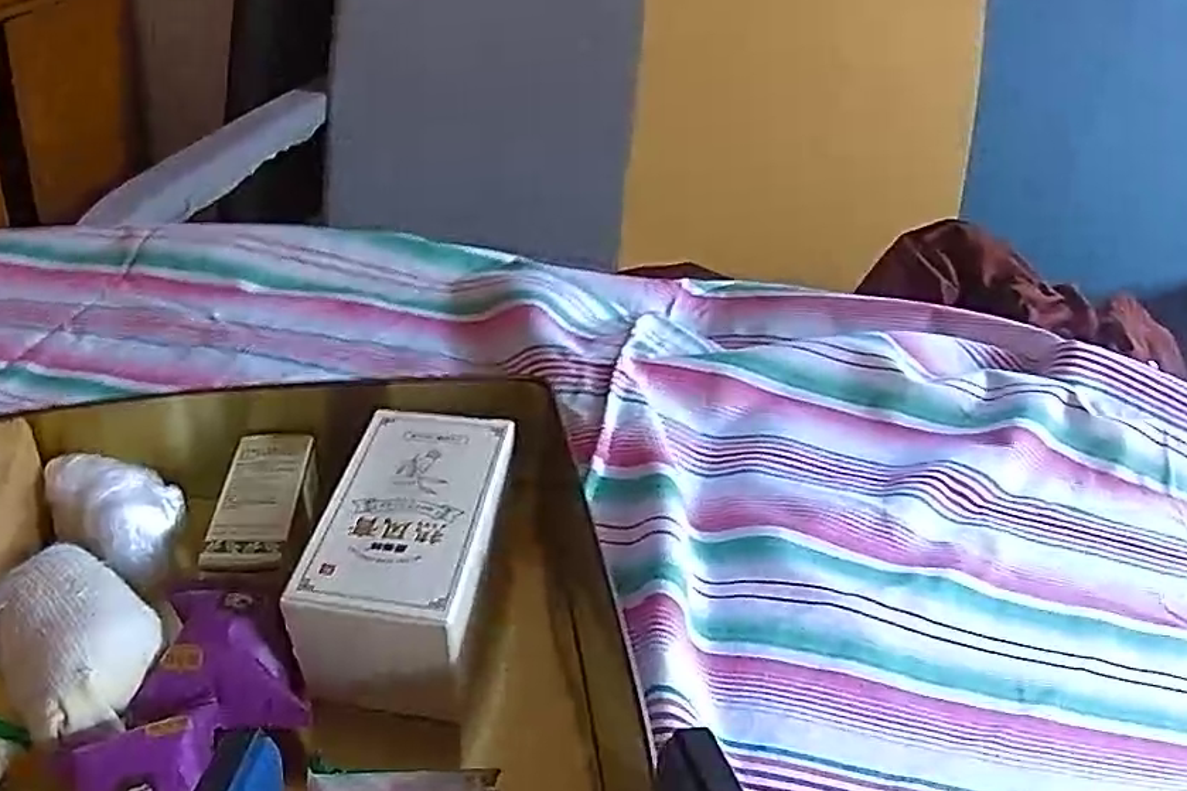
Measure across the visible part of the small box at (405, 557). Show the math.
Actual size ~ 5.5 cm
Opposite edges: (312, 538), (484, 573)
Size in the image = sqrt((484 - 312)**2 + (573 - 538)**2) = 176 px
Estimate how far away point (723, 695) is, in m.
0.28
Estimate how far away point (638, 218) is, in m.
0.93
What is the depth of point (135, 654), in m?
0.25
